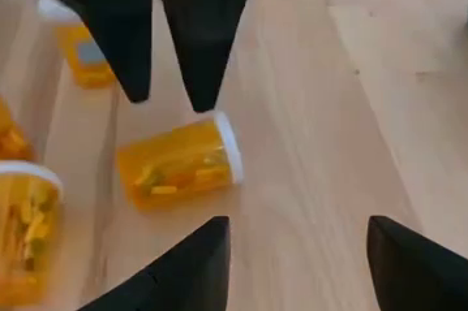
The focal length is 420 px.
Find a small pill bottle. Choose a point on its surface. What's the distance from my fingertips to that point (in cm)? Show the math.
Where the fingertips would meet: pixel (298, 231), depth ≈ 10.9 cm
Small pill bottle: pixel (179, 164), depth ≈ 24.6 cm
Forward = object depth - fingertip depth = 24.6 - 10.9 = 13.7 cm
Right of the fingertips ≈ -5.6 cm
Down from the fingertips ≈ -1.6 cm
Total distance = √(forward² + right² + down²) = √(13.7² + (-5.6)² + (-1.6)²) = 14.9 cm
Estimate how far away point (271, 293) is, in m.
0.229
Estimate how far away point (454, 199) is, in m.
0.268
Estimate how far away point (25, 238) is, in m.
0.226
